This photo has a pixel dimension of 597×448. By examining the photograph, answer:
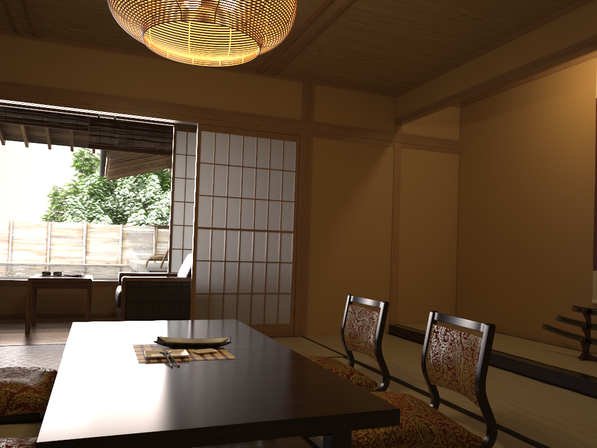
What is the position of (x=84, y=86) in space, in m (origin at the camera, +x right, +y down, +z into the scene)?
(-1.79, -1.24, 4.31)

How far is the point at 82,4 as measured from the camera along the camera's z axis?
363 cm

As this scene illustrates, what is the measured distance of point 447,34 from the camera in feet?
12.9

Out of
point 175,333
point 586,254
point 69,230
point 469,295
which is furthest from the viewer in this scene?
point 69,230

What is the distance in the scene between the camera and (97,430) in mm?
1307

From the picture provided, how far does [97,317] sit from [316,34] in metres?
3.91

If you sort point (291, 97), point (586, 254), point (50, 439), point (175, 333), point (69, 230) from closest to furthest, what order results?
point (50, 439) → point (175, 333) → point (586, 254) → point (291, 97) → point (69, 230)

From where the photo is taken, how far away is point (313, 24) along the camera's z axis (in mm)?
3824

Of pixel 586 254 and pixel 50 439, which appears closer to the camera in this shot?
pixel 50 439

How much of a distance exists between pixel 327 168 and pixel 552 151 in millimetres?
2024

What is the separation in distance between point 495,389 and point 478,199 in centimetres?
262

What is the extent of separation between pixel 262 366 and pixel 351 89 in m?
3.78

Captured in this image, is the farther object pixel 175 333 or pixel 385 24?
pixel 385 24

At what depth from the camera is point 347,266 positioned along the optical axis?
5.17 m

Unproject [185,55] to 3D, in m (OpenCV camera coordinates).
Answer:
(-0.55, -0.87, 2.52)

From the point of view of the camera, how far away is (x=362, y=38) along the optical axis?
405 centimetres

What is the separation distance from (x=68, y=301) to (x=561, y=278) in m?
5.01

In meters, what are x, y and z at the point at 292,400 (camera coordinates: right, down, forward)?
(-0.02, 0.52, 1.62)

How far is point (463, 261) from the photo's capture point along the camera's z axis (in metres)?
5.56

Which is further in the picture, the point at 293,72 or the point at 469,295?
the point at 469,295

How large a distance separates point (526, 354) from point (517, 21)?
244 centimetres

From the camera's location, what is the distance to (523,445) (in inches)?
89.6

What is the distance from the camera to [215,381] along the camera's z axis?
1816mm
